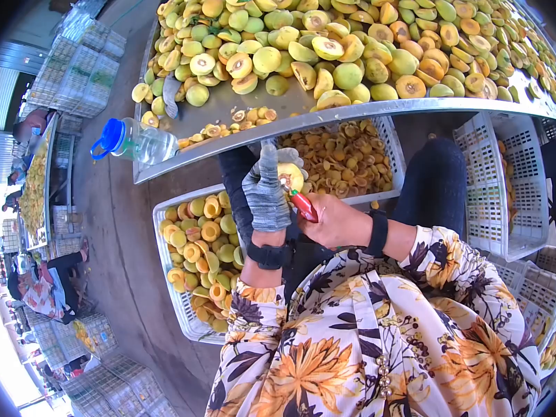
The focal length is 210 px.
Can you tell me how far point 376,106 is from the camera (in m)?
0.332

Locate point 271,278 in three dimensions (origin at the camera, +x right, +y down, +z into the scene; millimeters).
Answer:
(-9, 106, 311)

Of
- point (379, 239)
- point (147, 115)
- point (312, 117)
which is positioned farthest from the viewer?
point (147, 115)

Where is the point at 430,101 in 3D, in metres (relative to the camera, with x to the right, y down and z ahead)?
(0.296, -0.213, 0.301)

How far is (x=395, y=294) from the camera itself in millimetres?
223

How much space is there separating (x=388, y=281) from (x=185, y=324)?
733 millimetres

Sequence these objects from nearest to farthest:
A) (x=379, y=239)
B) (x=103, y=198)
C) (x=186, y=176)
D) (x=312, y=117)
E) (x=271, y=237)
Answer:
1. (x=379, y=239)
2. (x=271, y=237)
3. (x=312, y=117)
4. (x=186, y=176)
5. (x=103, y=198)

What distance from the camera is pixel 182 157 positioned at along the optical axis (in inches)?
17.85

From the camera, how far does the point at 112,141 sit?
30.8 centimetres

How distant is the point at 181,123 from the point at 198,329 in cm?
72.9

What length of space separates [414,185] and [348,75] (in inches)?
10.14

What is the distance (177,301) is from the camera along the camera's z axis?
2.203 feet

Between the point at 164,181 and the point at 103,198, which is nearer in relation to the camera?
the point at 164,181

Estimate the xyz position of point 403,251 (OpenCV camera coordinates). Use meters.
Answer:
(0.162, 0.055, 0.237)

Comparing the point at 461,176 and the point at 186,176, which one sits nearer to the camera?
the point at 461,176

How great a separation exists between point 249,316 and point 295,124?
0.336m

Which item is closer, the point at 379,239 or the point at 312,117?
the point at 379,239

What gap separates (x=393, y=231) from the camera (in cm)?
24.3

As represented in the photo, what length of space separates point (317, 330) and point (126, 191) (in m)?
1.308

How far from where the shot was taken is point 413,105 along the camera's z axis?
0.310m

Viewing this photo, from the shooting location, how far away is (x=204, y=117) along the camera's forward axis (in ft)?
1.698

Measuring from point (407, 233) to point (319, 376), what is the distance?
0.200 m

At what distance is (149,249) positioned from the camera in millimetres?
1030
